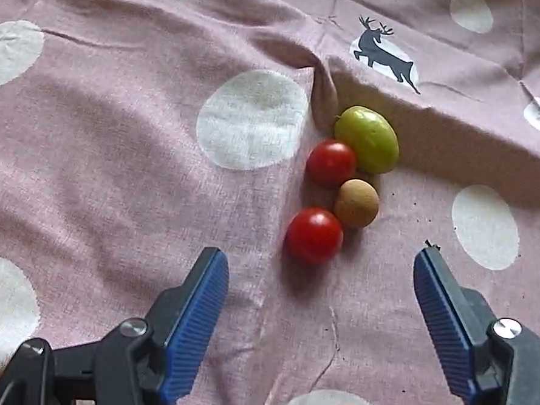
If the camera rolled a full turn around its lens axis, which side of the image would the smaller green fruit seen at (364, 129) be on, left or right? right
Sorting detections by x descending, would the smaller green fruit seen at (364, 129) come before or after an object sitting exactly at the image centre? before
